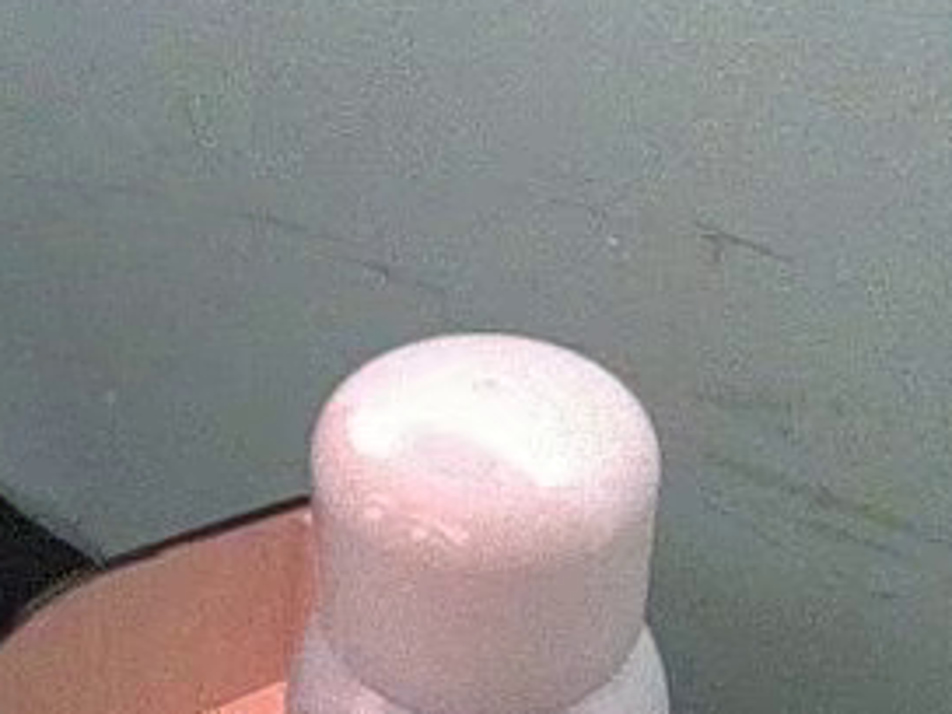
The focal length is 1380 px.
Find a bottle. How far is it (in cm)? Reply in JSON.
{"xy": [484, 666], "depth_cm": 12.3}
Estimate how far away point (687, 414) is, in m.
0.379
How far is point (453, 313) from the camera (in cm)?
43.3
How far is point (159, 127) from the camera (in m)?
0.516
